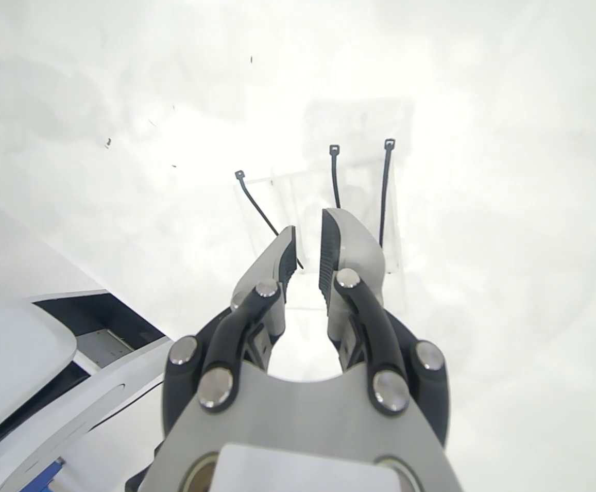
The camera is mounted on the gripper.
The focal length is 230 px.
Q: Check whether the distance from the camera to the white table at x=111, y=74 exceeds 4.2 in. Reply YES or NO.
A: YES
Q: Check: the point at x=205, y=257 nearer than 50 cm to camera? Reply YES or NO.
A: YES
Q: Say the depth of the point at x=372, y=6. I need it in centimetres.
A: 11.2 cm or so.
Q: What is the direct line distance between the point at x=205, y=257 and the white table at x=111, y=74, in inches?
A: 6.8 in
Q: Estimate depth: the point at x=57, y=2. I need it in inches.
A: It's roughly 6.8 in from the lens.
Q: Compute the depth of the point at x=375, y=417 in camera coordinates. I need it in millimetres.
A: Depth: 60 mm.
